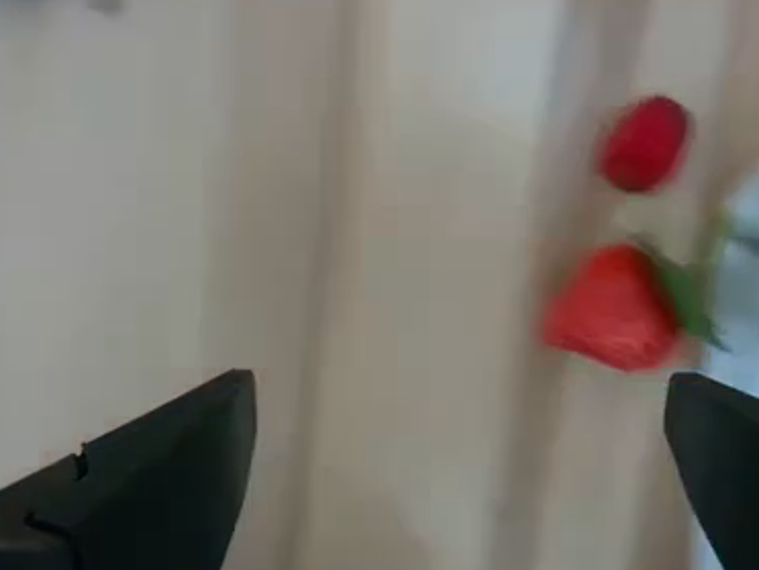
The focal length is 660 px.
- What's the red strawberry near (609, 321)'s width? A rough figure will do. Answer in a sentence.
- Edge to edge, the red strawberry near (609, 321) spans 29 millimetres.
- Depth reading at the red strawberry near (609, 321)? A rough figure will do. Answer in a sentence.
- In camera coordinates, the red strawberry near (609, 321) has a depth of 167 millimetres.
